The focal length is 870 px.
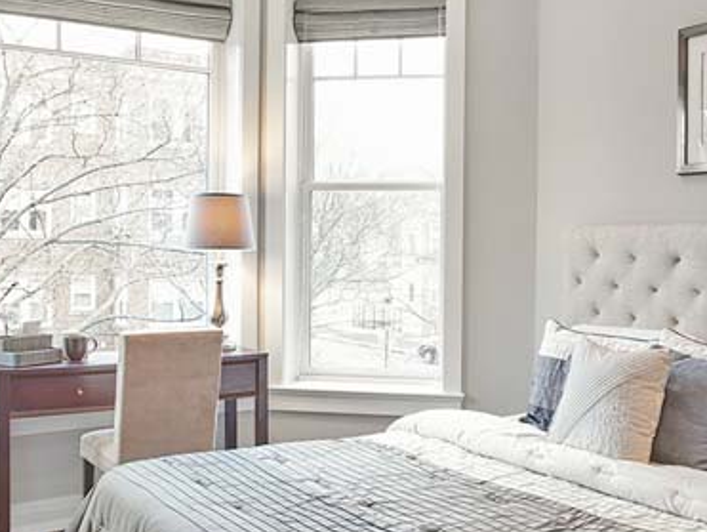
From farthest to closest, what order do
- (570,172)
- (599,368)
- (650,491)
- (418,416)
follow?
(570,172), (418,416), (599,368), (650,491)

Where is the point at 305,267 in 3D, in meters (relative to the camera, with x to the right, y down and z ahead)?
(-0.23, 0.01, 4.38)

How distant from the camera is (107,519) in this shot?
2.41 metres

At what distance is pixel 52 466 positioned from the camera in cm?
401

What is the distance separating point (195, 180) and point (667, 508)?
2.96m

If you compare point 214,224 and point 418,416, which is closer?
point 418,416

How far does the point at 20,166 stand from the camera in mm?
4080

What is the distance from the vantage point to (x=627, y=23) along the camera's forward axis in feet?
11.6

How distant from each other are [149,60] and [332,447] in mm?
2344

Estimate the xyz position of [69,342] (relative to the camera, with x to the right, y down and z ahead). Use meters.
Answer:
(-1.15, 0.32, 3.69)

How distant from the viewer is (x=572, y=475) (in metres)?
2.42

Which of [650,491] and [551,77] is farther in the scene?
[551,77]

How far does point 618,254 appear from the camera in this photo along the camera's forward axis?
341 cm

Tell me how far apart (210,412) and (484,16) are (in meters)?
2.15

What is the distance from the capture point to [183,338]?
3.45 metres

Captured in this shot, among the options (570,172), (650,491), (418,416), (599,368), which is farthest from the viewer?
(570,172)

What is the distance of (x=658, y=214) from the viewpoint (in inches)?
132

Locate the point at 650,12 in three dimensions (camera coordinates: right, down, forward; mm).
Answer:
(1186, -1009, 3432)

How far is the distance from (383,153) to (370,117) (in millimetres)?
193

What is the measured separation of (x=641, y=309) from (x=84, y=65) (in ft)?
8.99

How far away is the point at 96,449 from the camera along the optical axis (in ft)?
11.8

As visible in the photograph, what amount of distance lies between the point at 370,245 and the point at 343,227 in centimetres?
16

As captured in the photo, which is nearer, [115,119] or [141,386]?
[141,386]
